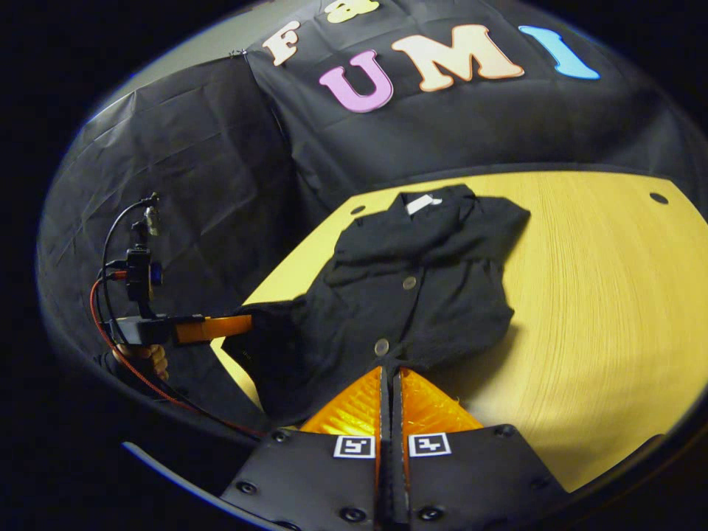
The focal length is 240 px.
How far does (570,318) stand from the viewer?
0.192m

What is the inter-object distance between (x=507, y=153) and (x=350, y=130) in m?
0.604

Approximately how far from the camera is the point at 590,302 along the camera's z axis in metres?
0.187

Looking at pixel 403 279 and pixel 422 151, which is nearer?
pixel 403 279

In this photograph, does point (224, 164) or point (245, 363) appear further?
point (224, 164)

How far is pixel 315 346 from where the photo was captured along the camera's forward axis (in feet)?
1.085

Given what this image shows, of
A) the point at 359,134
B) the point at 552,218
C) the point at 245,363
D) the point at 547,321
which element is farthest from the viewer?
the point at 359,134

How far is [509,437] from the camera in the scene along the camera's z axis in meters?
0.049

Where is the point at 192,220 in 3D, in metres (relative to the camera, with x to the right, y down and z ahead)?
(-0.609, -0.207, 0.753)

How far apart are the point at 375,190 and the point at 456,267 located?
79.8cm

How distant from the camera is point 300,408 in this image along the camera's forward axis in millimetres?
254

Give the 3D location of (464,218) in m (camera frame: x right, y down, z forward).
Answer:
(0.189, -0.097, 0.388)

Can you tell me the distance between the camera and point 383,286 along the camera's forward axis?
0.372 metres

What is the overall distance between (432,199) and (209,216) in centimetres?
79.4

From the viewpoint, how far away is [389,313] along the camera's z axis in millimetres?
318

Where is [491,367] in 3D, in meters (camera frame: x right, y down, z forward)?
(0.143, 0.121, 0.206)

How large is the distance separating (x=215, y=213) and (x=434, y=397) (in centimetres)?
98.9

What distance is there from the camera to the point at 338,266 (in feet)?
1.530

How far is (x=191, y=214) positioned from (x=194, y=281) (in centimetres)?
28.1

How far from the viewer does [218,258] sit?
84.5 cm

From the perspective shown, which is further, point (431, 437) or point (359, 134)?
point (359, 134)

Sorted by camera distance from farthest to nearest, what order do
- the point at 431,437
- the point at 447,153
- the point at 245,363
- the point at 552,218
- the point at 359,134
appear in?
1. the point at 359,134
2. the point at 447,153
3. the point at 552,218
4. the point at 245,363
5. the point at 431,437

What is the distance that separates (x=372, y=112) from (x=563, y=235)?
2.659 ft
